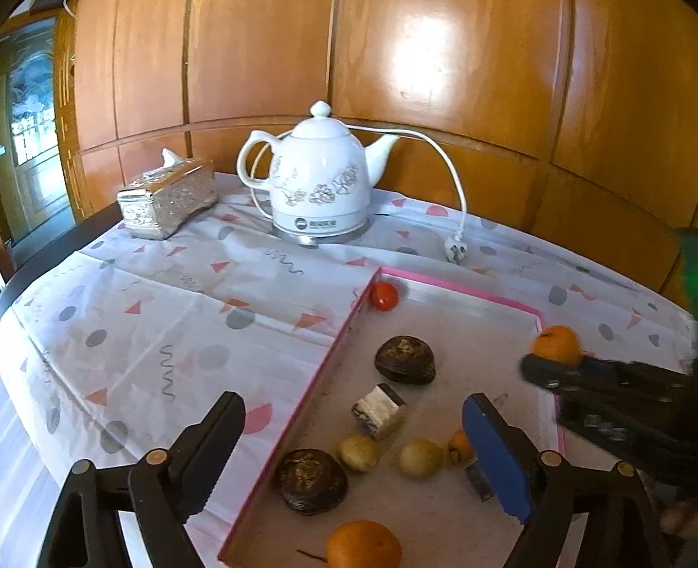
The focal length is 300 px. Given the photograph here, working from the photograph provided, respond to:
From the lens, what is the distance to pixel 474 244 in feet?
1.458

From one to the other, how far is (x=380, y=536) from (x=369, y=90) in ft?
1.828

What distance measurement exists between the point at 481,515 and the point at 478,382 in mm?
115

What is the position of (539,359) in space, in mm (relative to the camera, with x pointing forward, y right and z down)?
(158, 122, 45)

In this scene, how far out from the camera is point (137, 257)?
1.250 feet

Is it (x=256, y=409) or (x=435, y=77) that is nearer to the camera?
(x=256, y=409)

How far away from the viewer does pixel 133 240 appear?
0.427m

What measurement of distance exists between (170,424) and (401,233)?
1.283 feet

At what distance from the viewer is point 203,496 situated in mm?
64

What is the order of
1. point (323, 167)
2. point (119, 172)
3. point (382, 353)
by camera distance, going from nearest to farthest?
point (382, 353) < point (323, 167) < point (119, 172)

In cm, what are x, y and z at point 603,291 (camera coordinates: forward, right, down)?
(37.3, 43.2, 0.0)

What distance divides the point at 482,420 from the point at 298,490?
0.113m

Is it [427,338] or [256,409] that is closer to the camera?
[256,409]

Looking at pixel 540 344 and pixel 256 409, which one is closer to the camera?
pixel 540 344

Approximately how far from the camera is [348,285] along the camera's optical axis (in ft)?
1.075

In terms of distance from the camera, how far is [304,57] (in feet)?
1.401

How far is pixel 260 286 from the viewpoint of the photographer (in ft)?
1.062

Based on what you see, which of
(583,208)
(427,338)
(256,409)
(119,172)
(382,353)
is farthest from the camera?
(119,172)

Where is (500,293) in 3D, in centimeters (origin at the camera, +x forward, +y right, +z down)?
(33.2, 18.4, 0.8)

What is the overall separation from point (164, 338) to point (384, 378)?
21.6cm

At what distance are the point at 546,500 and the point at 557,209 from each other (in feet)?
1.723

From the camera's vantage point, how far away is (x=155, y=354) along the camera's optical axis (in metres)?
0.236

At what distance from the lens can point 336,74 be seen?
1.416ft
